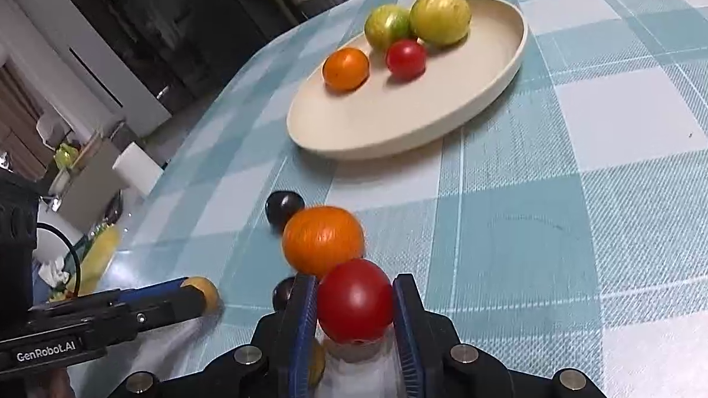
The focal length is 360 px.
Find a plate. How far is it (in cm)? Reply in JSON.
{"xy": [383, 119], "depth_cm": 25.4}
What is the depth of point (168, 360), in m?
0.210
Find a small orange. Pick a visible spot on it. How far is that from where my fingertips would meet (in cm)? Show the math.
Where the fingertips would meet: at (356, 298), depth: about 12.9 cm
Small orange: at (347, 66), depth: about 28.9 cm
Forward = object depth - fingertip depth = 28.9 - 12.9 = 16.0 cm
Right of the fingertips: about -0.6 cm
Down from the fingertips: about -14.7 cm
Total distance = sqrt(forward^2 + right^2 + down^2) = sqrt(16.0^2 + (-0.6)^2 + (-14.7)^2) = 21.7 cm
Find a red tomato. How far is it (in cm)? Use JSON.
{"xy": [354, 294], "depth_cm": 11.6}
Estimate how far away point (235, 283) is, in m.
0.225
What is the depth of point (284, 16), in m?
1.975
